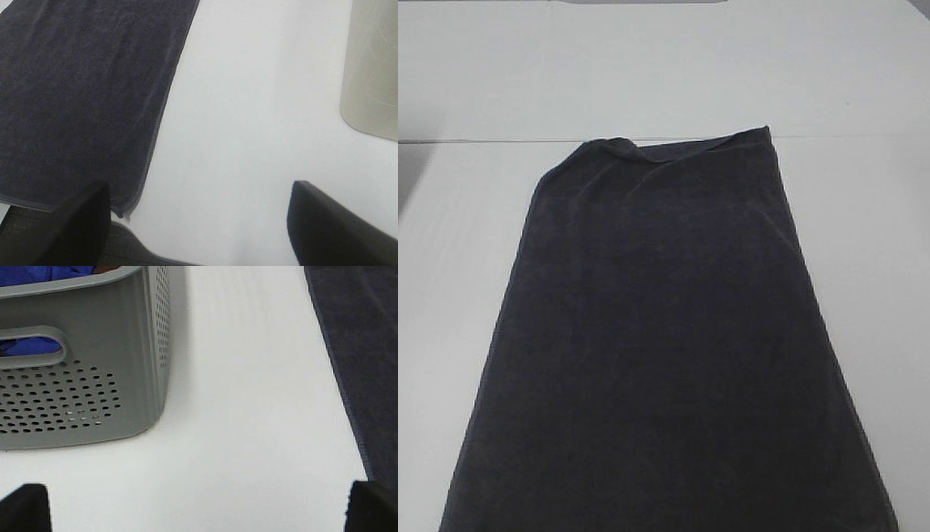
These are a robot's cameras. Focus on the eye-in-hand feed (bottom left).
Query: sideways move needed to align with the grey perforated basket near (81, 370)? Answer in centimeters. No need to be exact.
Result: Left by 9cm
Query: How much more must the gripper move forward for its fingers to be level with the grey perforated basket near (81, 370)? Answer in centimeters. No need to be exact.
Result: Approximately 23cm
